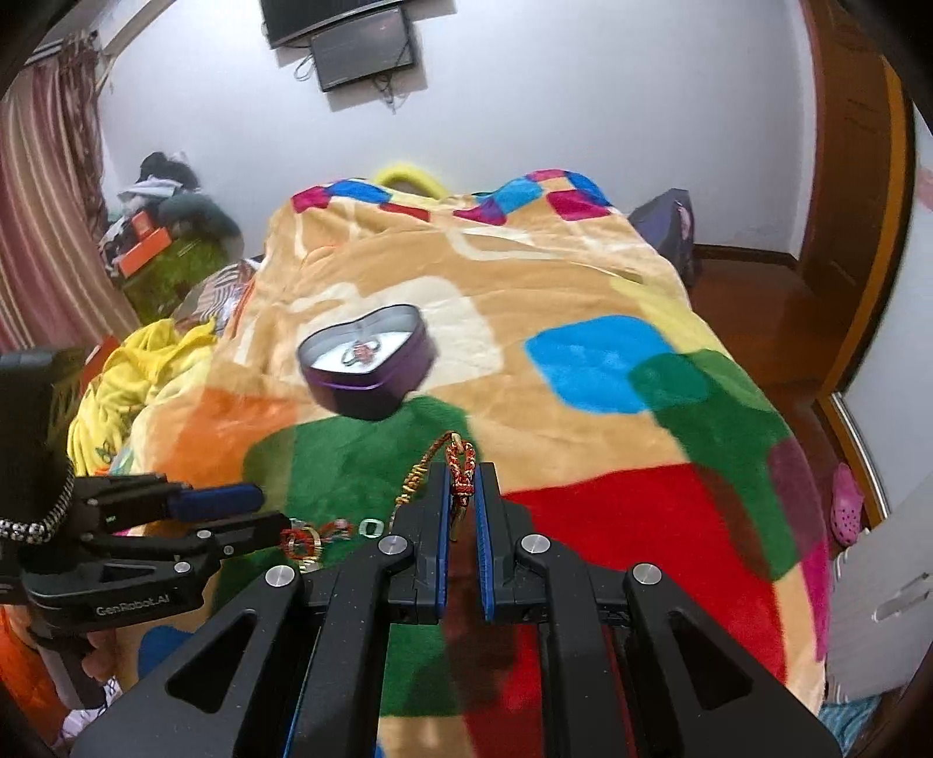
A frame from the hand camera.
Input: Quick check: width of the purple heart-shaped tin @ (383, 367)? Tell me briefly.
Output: Looks like 94 millimetres.
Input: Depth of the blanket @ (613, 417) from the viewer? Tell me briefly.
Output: The depth is 185 millimetres.
